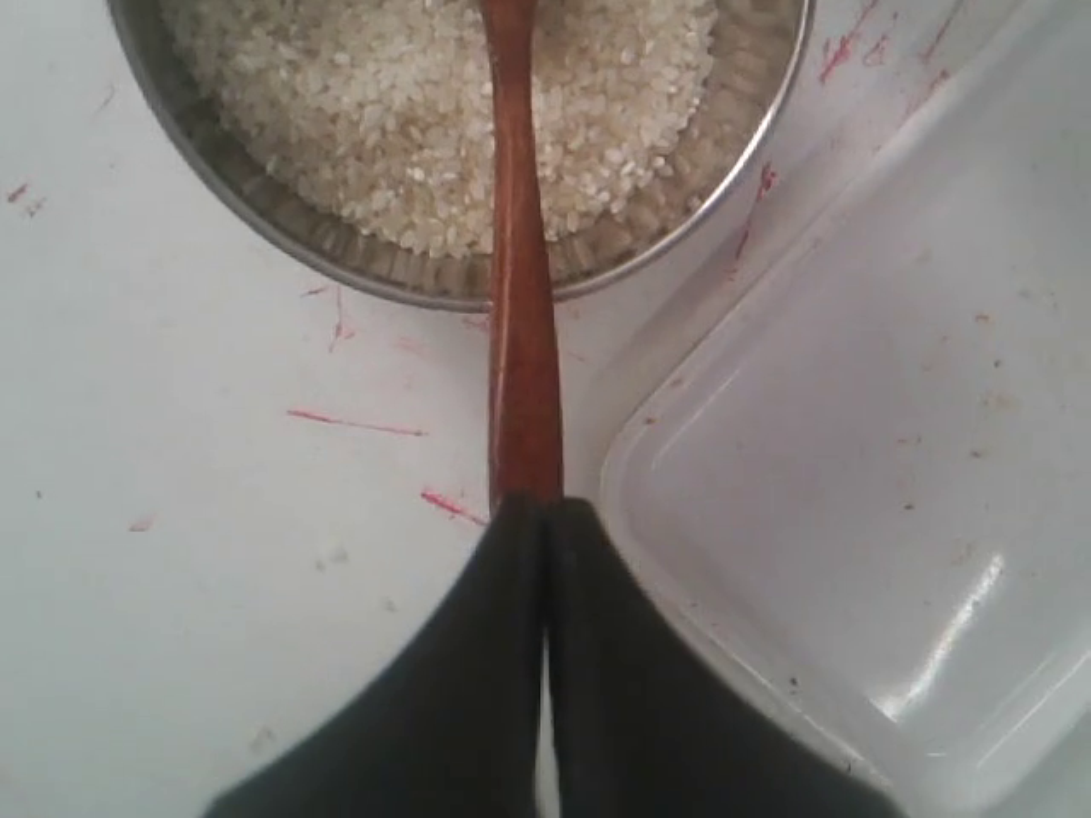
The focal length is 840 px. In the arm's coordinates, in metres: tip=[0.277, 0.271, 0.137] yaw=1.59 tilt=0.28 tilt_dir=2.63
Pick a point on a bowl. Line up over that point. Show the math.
Bowl: at (394, 275)
Where the gripper would land: (471, 433)
Offset right in the picture ≈ -0.022 m
Offset up in the picture ≈ 0.045 m
Picture right, in the arm's axes = (cos(yaw), sin(yaw)) = (cos(1.59), sin(1.59)) = (-0.019, 1.000)
Picture up, in the arm's axes = (-sin(yaw), cos(yaw)) = (-1.000, -0.019)
Move = offset right * picture right + offset up * picture up = -0.022 * (-0.019, 1.000) + 0.045 * (-1.000, -0.019) = (-0.045, -0.023) m
Target = tip + move = (0.277, 0.271) + (-0.045, -0.023) = (0.232, 0.248) m
Distance to move = sqrt((-0.045)^2 + (-0.023)^2) = 0.051 m
Lined up to begin with (within 0.02 m)? 0.051 >= 0.02, so no
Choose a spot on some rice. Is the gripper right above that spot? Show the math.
Rice: at (360, 103)
Where the gripper would land: (471, 433)
Offset right in the picture ≈ -0.029 m
Offset up in the picture ≈ 0.084 m
Picture right, in the arm's axes = (cos(yaw), sin(yaw)) = (cos(1.59), sin(1.59)) = (-0.019, 1.000)
Picture up, in the arm's axes = (-sin(yaw), cos(yaw)) = (-1.000, -0.019)
Move = offset right * picture right + offset up * picture up = -0.029 * (-0.019, 1.000) + 0.084 * (-1.000, -0.019) = (-0.083, -0.031) m
Target = tip + move = (0.277, 0.271) + (-0.083, -0.031) = (0.194, 0.240) m
Distance to move = sqrt((-0.083)^2 + (-0.031)^2) = 0.089 m
Lined up (within 0.02 m)? 0.089 >= 0.02, so no
